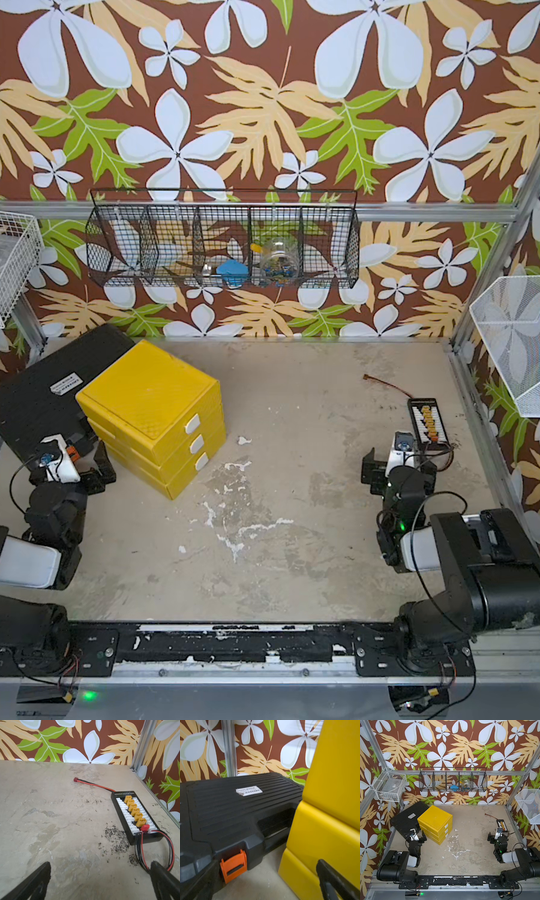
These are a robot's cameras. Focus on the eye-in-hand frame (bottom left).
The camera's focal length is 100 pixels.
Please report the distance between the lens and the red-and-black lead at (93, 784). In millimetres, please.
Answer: 314 millimetres
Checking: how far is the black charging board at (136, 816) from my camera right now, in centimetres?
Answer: 20.6 centimetres
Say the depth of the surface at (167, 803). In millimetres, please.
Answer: 331 millimetres
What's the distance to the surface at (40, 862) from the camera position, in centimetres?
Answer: 16.3 centimetres
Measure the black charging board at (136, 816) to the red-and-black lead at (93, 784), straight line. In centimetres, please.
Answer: 16.4 centimetres
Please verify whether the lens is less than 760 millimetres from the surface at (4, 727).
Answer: Yes
